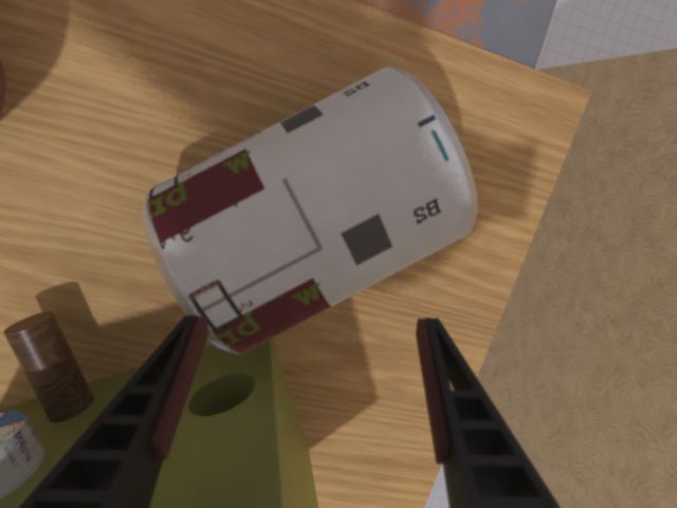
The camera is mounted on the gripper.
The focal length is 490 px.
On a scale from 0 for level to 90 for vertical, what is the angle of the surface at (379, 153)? 22°.
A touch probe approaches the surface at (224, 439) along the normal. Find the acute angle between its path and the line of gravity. 90°.
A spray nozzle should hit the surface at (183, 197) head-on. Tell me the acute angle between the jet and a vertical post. 56°.
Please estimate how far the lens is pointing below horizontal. 71°.
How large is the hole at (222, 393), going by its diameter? 1 inch.
